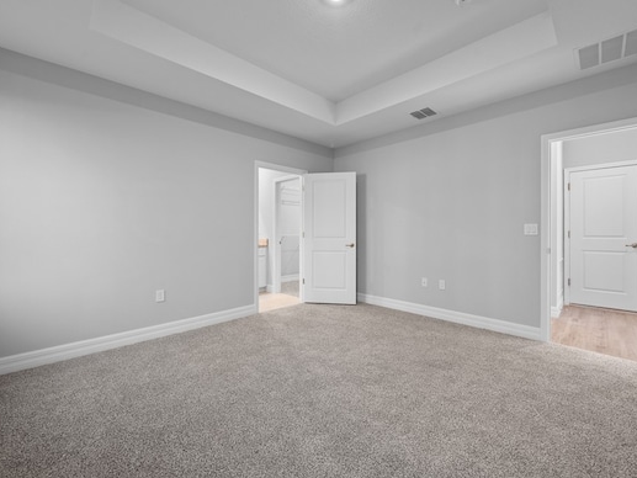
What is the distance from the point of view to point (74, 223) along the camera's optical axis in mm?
2916

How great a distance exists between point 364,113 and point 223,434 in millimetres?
3490

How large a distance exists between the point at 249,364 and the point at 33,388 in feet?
4.88

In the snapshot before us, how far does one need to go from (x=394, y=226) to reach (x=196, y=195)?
2.63 m

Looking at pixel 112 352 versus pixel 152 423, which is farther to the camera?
pixel 112 352

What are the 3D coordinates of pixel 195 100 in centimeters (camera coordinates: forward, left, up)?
(354, 132, 149)

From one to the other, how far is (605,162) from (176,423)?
19.9 feet

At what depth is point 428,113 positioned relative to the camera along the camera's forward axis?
3.84 m

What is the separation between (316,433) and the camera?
176cm

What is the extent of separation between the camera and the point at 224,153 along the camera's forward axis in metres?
4.00

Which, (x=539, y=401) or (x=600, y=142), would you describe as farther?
(x=600, y=142)

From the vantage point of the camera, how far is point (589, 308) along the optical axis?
4.67m

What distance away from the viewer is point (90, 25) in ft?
7.66

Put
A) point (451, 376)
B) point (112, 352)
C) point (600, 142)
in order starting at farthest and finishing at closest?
point (600, 142)
point (112, 352)
point (451, 376)

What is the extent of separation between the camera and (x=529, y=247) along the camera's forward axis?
10.9 feet

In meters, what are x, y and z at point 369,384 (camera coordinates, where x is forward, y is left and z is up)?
(2.31, -0.37, -1.05)

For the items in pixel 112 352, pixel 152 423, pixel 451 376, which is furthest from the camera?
pixel 112 352

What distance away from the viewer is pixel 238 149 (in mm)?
4131

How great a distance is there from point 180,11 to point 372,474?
10.8 feet

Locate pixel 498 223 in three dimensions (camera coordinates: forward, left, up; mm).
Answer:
(3555, -2007, 171)

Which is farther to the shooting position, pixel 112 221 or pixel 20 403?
pixel 112 221

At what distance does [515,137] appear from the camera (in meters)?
3.41

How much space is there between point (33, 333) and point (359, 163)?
4.26m
